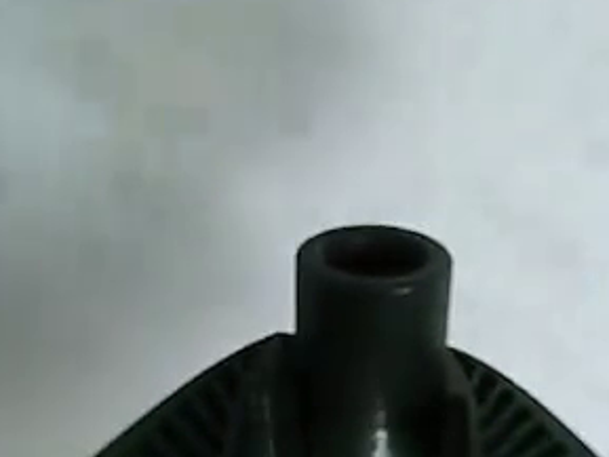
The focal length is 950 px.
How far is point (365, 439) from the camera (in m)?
0.120
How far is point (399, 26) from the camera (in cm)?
13.8
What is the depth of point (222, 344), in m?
0.168
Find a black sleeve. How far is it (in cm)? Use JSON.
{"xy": [369, 291], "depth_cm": 11.2}
